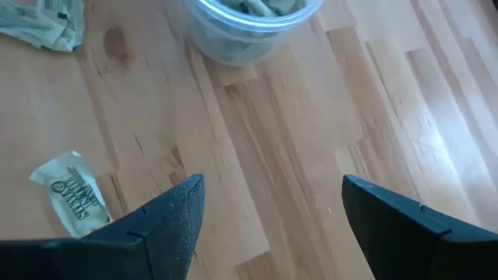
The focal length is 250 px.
Input: A person stands across from the camera looking straight at it. To that person, is the sachet seen at (71,197) on the left or right side of the cup?
Output: right
Input: Suppose a robot labels objects in order along a horizontal pass, and the sachet seen at (71,197) gets an earlier label than the cup. Did it start at the right or left?
Output: left
